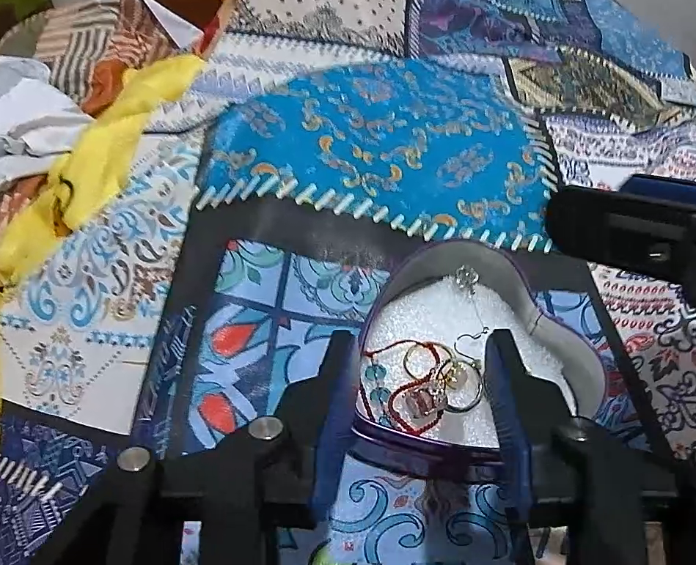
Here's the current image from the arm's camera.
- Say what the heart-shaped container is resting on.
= The heart-shaped container is resting on a patterned patchwork cloth.
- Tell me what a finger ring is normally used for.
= Wearing on a finger as jewelry.
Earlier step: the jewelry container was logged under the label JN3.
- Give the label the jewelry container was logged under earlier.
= JN3
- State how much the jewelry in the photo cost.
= Can't tell from the photo.
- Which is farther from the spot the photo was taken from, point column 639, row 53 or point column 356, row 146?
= point column 639, row 53
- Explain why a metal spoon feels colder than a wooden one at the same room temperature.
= Metal conducts heat away from your hand faster than wood does.
